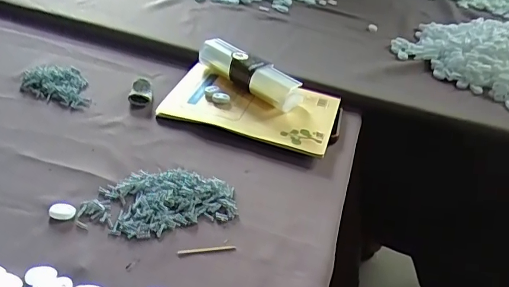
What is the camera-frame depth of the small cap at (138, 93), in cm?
56.8
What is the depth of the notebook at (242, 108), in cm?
57.5
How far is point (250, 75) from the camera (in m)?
0.569
